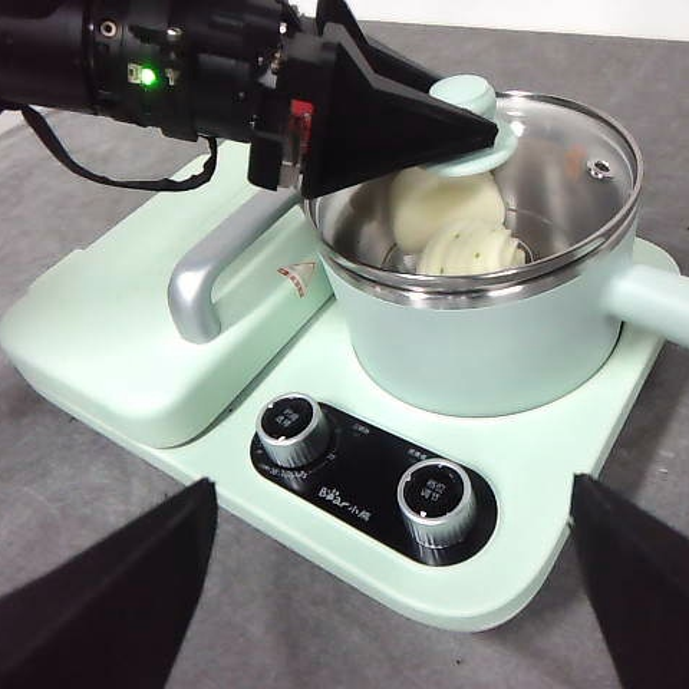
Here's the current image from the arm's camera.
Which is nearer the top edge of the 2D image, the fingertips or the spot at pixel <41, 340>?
the spot at pixel <41, 340>

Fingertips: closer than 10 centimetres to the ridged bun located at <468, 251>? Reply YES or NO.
NO

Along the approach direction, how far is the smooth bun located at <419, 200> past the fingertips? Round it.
25 centimetres

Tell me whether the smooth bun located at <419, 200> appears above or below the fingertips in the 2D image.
above

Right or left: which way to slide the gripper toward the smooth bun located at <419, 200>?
right

